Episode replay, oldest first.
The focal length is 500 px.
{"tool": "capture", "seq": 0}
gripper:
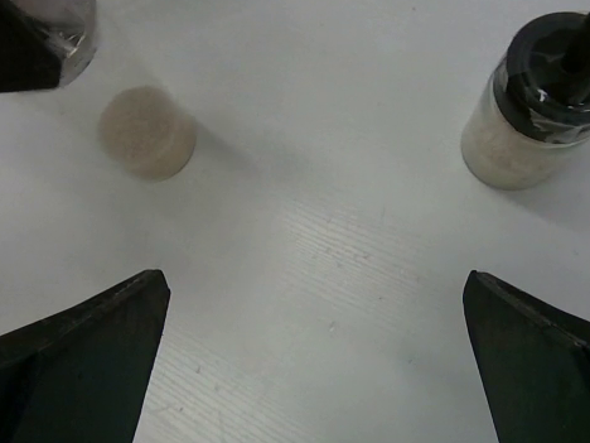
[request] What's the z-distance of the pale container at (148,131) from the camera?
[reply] 0.317 meters
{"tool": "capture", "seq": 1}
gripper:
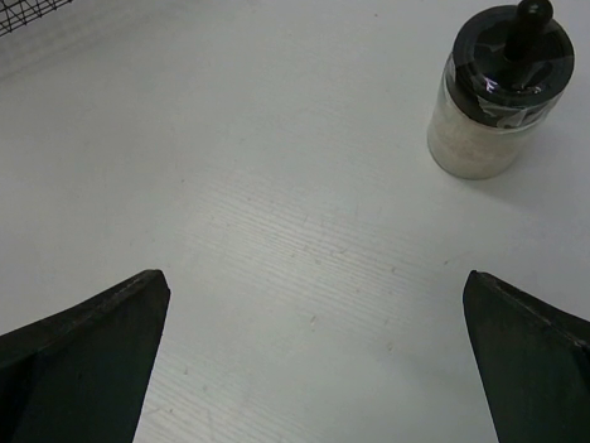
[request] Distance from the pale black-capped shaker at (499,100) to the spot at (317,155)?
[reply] 0.150 meters
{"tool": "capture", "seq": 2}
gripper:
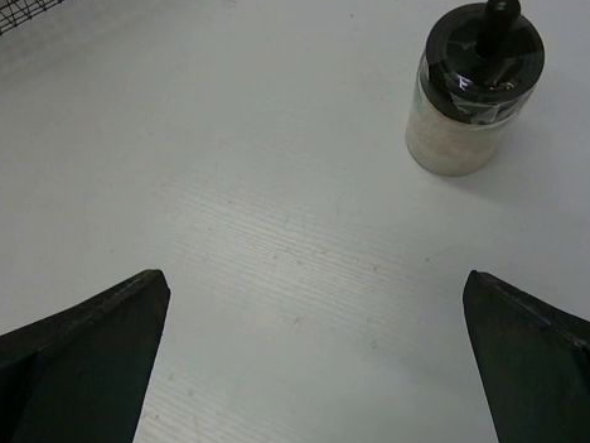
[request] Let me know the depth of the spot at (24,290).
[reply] 0.369 meters
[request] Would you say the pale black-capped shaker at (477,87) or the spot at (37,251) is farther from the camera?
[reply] the spot at (37,251)
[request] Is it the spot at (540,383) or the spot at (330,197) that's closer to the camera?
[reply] the spot at (540,383)
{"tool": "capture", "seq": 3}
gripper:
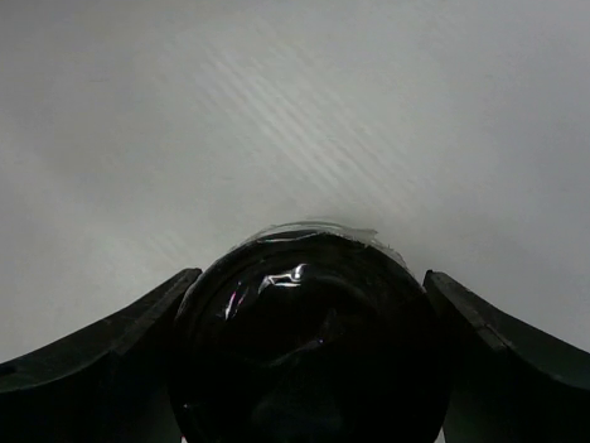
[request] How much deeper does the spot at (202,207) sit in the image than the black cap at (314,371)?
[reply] 0.119 meters
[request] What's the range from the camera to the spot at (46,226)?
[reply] 0.223 meters
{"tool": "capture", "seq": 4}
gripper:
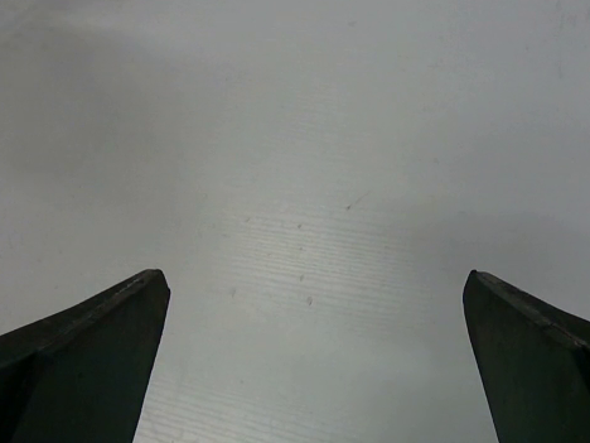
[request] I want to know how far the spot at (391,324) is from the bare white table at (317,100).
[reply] 0.165 meters
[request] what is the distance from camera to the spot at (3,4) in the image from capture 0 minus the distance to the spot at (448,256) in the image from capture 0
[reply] -0.164 meters
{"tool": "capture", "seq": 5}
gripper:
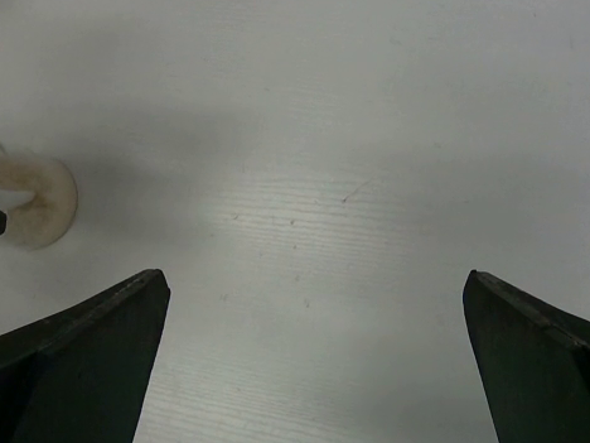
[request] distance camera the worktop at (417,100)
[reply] 0.312 meters
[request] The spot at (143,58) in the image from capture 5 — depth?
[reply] 0.342 meters
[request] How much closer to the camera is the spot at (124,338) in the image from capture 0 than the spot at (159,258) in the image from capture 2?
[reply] 0.242 meters
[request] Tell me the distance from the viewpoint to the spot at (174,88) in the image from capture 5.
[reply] 0.336 meters
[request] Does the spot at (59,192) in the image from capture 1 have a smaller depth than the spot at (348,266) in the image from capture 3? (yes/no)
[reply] no
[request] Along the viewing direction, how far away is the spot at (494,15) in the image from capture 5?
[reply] 0.312 meters
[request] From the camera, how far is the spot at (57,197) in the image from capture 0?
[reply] 0.371 meters
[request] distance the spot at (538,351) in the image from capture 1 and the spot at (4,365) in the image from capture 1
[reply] 0.095 meters
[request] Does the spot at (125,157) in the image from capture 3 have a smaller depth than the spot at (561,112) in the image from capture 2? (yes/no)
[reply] yes
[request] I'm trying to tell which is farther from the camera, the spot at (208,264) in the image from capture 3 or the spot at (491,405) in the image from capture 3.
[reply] the spot at (208,264) in the image from capture 3
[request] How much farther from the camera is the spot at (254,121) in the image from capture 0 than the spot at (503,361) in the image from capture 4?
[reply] 0.249 meters
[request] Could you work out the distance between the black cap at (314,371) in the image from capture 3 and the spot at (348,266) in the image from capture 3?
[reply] 0.022 meters
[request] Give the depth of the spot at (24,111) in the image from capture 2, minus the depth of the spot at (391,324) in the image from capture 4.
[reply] 0.092 meters
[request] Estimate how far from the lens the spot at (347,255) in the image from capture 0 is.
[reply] 0.334 meters
